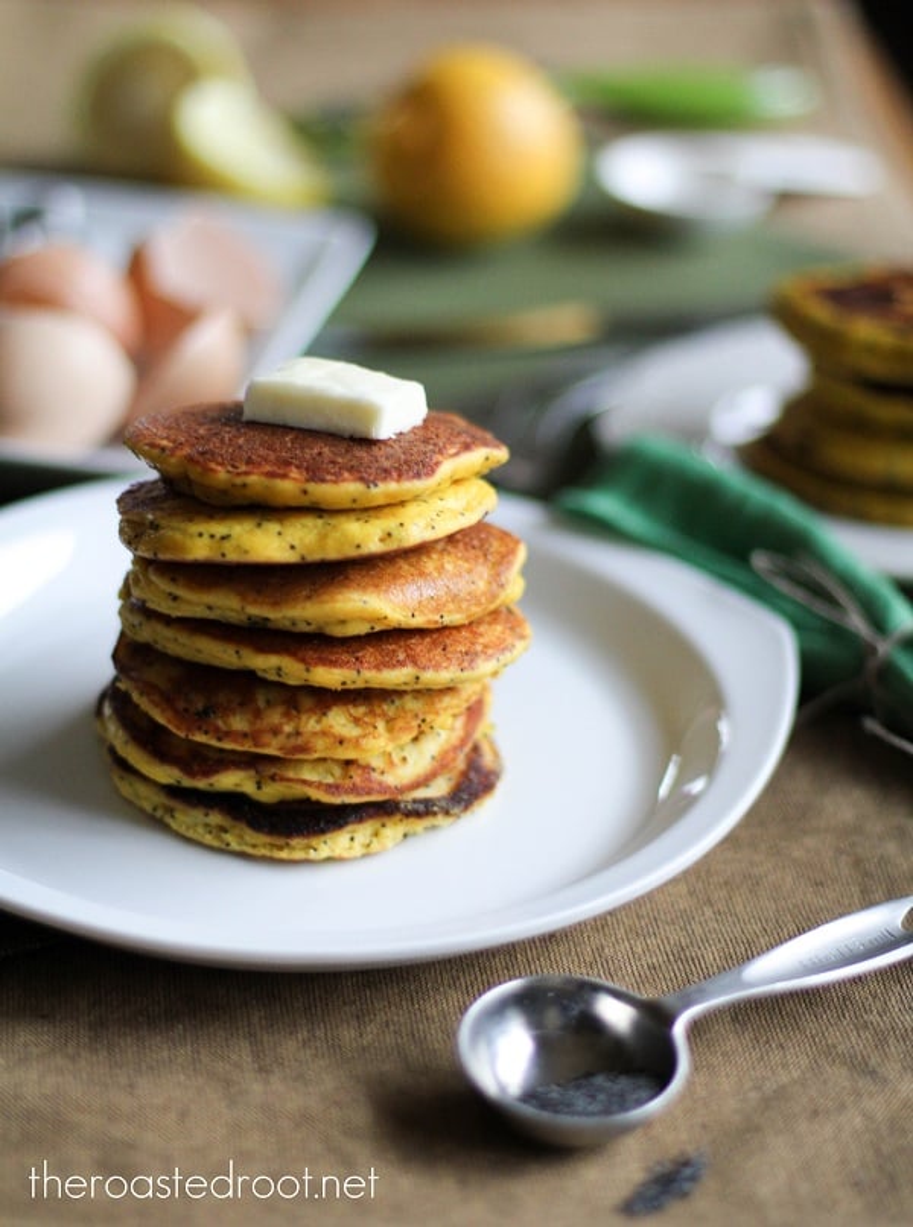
**Question:** From the camera's viewpoint, is the pat of butter closer in than the lemon at [475, 148]?
**Answer:** yep

**Question:** What distance is the poppy seed pancake at [340, 654] from the camera at?
**Answer:** 17 inches

**Question:** The brown egg at [200, 277] — depth?
**Answer:** 25 inches

**Question:** How far is point [416, 275] from where the picture was taken?
**Answer:** 29 inches

**Question:** Looking at this photo, what's the depth of point [177, 853]?
**Answer:** 17 inches

**Question:** What distance separates the poppy seed pancake at [340, 654] from the brown egg at [200, 277]?
**Answer:** 10 inches

**Question:** Need depth of point [489, 852] from the camera.
**Answer:** 17 inches

